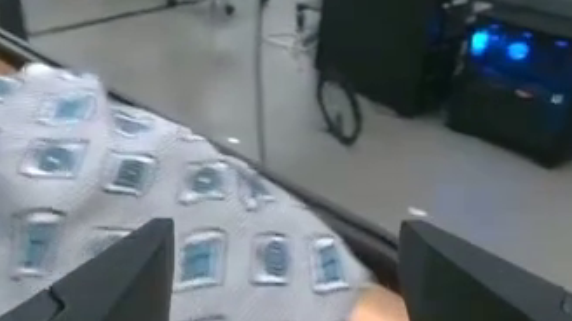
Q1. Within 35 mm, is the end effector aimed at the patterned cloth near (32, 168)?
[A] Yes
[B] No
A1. [B]

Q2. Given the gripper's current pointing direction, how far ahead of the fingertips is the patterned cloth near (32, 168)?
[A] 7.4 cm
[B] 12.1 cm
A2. [A]

